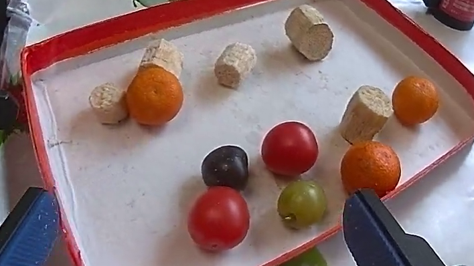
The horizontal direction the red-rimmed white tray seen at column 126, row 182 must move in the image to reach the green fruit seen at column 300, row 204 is right.
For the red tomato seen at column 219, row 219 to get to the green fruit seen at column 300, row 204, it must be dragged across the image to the right.
